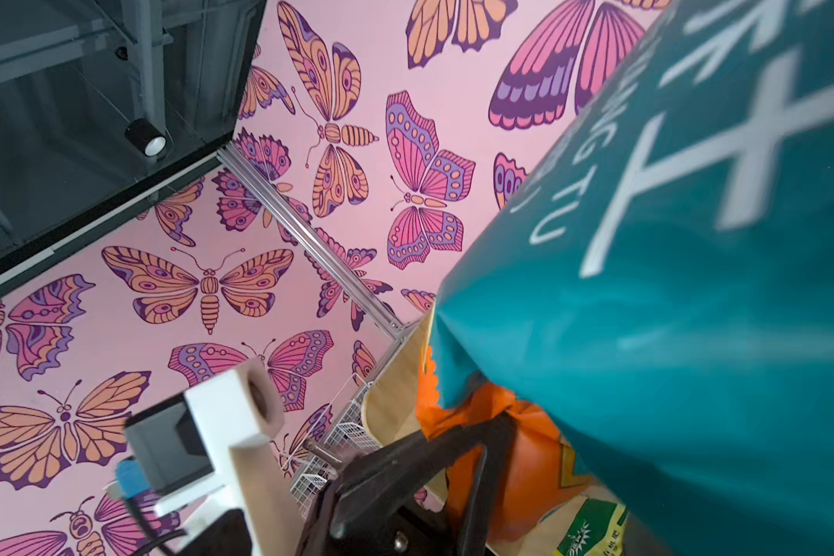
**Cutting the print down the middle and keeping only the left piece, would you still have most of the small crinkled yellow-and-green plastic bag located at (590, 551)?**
no

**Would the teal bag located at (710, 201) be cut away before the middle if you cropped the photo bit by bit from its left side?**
no

